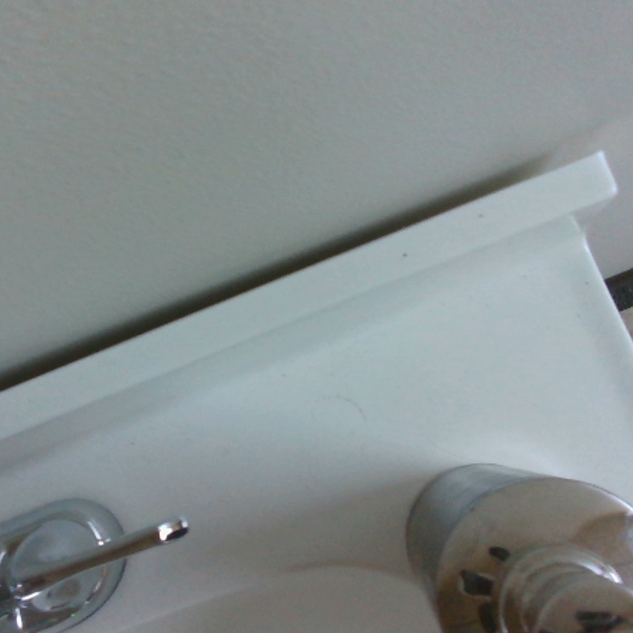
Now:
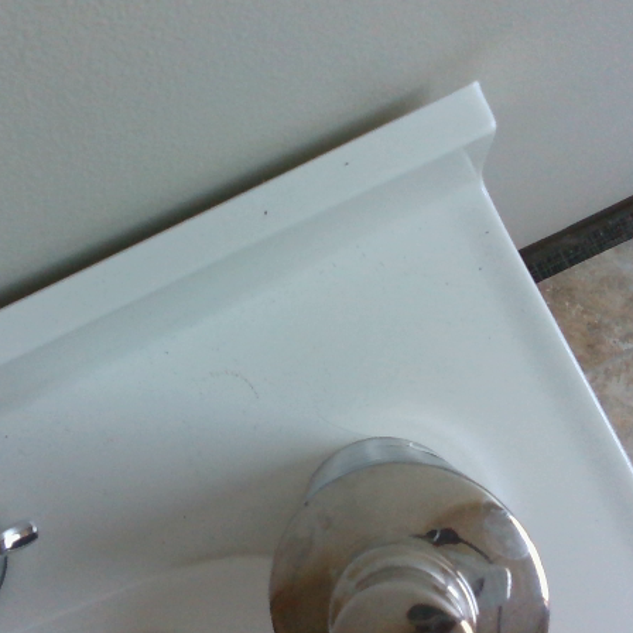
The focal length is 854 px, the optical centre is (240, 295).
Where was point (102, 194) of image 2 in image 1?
[270, 229]
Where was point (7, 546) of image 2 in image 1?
[162, 538]
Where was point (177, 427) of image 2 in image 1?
[290, 444]
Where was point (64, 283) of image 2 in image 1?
[215, 306]
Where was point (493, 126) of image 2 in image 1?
[614, 190]
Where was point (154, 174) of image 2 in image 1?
[315, 214]
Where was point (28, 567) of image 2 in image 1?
[146, 567]
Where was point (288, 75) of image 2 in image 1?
[452, 136]
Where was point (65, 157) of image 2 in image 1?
[261, 197]
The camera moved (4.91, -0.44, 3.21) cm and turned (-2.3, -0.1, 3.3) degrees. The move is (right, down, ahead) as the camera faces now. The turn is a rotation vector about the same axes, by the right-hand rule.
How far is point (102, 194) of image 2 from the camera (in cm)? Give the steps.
In image 1: (270, 229)
Lens distortion: small
Corrected for the turn = (270, 229) rotated by (2.3, 0.1, -3.3) degrees = (267, 193)
Shift in x = 267 − 102 = 165 px
Pixels from centre = 267 − 240 = 27 px
Depth = (focal length × move right − pixels from centre × move ahead) / shift = (854 × 4.91 − 27 × 3.21) / 165 = (4193.14 − 86.67) / 165 = 4106.47 / 165 = 24.9 cm
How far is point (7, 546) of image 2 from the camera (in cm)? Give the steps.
In image 1: (162, 538)
Lens distortion: small
Corrected for the turn = (162, 538) rotated by (2.3, 0.1, -3.3) degrees = (177, 505)
Shift in x = 177 − 7 = 170 px
Pixels from centre = 177 − 240 = -63 px
Depth = (focal length × move right − pixels from centre × move ahead) / shift = (854 × 4.91 − (-63) × 3.21) / 170 = (4193.14 − (-202.23)) / 170 = 4395.37 / 170 = 25.9 cm
